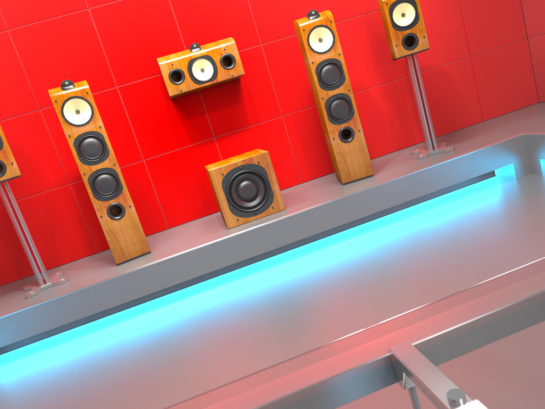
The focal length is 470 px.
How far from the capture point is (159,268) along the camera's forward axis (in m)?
2.51

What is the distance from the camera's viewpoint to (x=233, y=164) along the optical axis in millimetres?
2681

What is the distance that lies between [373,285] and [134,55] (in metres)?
2.13

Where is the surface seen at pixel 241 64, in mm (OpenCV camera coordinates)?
(-196, -881, 2977)

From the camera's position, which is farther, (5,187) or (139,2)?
(139,2)

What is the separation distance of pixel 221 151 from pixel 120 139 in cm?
67

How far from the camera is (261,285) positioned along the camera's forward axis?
243 centimetres

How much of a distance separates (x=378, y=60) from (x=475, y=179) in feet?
3.58

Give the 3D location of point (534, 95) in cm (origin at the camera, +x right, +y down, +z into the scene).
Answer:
(204, -85, 368)

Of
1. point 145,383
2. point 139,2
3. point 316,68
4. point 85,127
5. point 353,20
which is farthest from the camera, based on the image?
point 353,20

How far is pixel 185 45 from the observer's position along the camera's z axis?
311cm

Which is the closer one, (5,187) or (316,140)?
(5,187)

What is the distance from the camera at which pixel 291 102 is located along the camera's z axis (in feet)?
10.9

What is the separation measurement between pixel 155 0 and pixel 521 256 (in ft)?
8.48

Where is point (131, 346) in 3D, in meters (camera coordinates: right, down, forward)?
(-0.65, 0.66, 2.18)

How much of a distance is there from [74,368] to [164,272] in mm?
625

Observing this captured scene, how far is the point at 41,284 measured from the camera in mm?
2672

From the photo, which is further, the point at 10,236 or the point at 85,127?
the point at 10,236

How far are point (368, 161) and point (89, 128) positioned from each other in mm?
1627

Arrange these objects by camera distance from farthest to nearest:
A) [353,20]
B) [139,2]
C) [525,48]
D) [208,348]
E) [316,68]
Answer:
[525,48]
[353,20]
[139,2]
[316,68]
[208,348]

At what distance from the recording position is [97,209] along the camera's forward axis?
8.59ft

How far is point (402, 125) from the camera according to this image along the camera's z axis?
3.50 meters

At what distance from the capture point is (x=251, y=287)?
8.01ft
